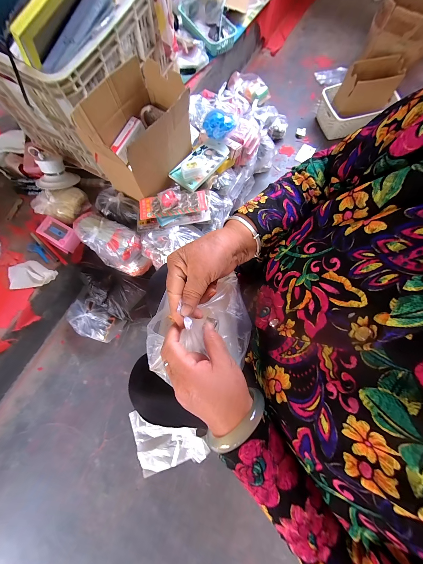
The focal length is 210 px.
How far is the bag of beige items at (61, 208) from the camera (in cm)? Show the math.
Edges: (30, 205), (91, 205)
Physical size ≈ 19.0 cm
Size in pixels = 91 - 30 = 61 px
Depth = focal length * physical size / size in pixels = 210 * 19.0 / 61 = 65.4 cm
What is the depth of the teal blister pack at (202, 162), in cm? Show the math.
Edges: (179, 185), (224, 142)
Physical size ≈ 17.9 cm
Size in pixels = sqrt((224 - 179)^2 + (185 - 142)^2) = 62 px
Depth = focal length * physical size / size in pixels = 210 * 17.9 / 62 = 60.6 cm
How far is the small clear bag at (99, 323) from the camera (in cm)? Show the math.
Edges: (70, 306), (117, 335)
Physical size ≈ 19.8 cm
Size in pixels = sqrt((117 - 70)^2 + (335 - 306)^2) = 55 px
Depth = focal length * physical size / size in pixels = 210 * 19.8 / 55 = 75.6 cm
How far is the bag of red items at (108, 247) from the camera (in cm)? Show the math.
Edges: (72, 227), (151, 262)
Physical size ≈ 26.1 cm
Size in pixels = sqrt((151 - 72)^2 + (262 - 227)^2) = 86 px
Depth = focal length * physical size / size in pixels = 210 * 26.1 / 86 = 63.7 cm
